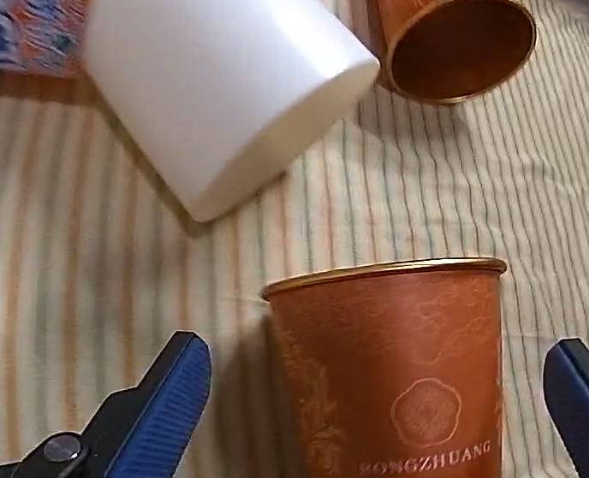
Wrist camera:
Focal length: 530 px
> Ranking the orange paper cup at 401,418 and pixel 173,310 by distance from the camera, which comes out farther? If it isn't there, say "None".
pixel 173,310
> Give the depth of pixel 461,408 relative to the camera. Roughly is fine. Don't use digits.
twelve centimetres
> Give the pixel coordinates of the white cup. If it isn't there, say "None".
221,50
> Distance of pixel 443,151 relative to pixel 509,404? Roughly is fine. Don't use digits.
twelve centimetres
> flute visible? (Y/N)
N
